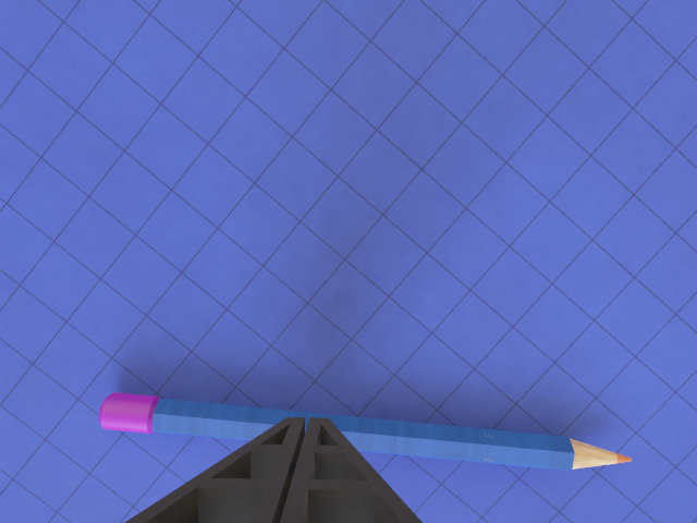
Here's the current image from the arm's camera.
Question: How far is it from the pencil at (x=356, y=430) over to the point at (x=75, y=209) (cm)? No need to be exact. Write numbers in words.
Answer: eight centimetres

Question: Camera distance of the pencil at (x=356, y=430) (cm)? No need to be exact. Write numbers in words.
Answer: eleven centimetres

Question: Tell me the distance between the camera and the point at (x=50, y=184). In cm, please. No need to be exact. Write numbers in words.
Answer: eleven centimetres

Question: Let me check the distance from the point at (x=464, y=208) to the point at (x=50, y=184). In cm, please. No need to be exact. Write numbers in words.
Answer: ten centimetres

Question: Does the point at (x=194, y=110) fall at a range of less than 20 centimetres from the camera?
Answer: yep

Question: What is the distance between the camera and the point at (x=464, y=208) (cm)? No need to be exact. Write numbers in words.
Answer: eleven centimetres

